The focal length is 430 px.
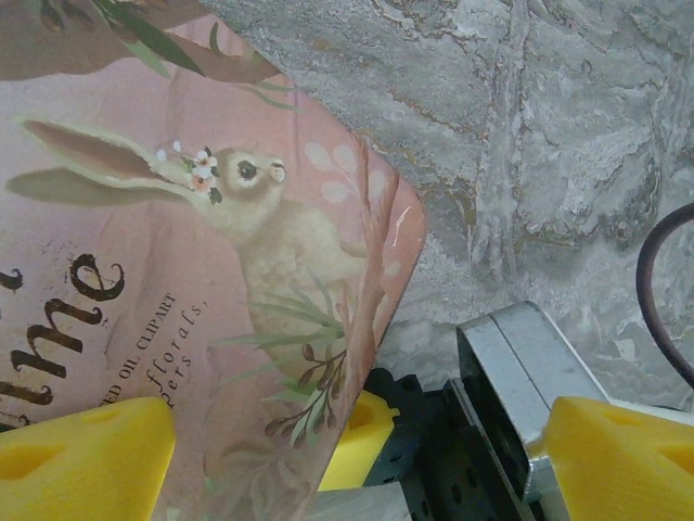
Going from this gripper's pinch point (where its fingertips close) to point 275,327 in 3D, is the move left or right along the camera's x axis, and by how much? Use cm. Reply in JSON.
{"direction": "left", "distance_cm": 2.2}

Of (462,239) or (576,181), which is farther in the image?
(576,181)

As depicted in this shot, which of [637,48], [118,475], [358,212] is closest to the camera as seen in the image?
[118,475]

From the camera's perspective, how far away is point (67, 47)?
0.094 meters

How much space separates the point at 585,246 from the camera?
32.8 centimetres

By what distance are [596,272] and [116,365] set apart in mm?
346

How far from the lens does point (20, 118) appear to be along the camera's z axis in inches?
3.47

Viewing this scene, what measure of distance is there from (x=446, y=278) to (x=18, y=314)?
20.7 cm

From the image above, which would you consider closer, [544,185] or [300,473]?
[300,473]

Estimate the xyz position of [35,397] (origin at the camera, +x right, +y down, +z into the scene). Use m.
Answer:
(-0.064, 0.028, 0.085)

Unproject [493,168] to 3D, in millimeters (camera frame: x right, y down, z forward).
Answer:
(91, -60, 274)

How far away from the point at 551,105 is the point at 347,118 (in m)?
0.176

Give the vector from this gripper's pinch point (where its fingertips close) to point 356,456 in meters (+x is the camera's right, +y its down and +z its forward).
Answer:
(0.000, 0.040, 0.069)

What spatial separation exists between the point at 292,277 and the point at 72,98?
6.6 centimetres

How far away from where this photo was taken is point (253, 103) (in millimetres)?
116

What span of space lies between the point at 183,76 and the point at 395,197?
6.9 centimetres

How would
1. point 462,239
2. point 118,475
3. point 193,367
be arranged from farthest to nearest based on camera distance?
point 462,239 → point 193,367 → point 118,475

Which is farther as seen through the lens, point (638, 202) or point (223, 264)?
point (638, 202)

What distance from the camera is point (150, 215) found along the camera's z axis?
0.100 metres

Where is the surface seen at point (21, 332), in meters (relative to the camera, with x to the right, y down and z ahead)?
(-0.067, 0.014, 0.085)

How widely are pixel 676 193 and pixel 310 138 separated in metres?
0.434

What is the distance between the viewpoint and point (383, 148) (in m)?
0.229

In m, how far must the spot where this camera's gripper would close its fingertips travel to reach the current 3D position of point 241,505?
0.037

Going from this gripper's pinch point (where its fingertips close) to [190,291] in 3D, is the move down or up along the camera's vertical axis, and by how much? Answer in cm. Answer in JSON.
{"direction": "up", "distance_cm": 2.8}

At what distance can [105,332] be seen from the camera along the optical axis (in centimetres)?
9.4

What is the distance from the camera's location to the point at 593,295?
1.095 ft

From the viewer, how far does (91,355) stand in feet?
0.301
